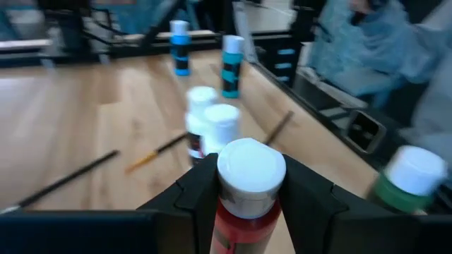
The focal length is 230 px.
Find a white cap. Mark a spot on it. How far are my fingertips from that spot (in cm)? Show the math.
Where the fingertips would meet: at (248, 168), depth ≈ 11.0 cm
White cap: at (417, 168), depth ≈ 14.6 cm
Ahead = object depth − fingertip depth = 14.6 − 11.0 = 3.6 cm
Right of the fingertips ≈ 11.2 cm
Down from the fingertips ≈ 0.7 cm
Total distance = √(ahead² + right² + down²) = √(3.6² + 11.2² + 0.7²) = 11.8 cm
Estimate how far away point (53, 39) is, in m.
0.523
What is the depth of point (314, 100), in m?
2.070
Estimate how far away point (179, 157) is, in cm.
28.1
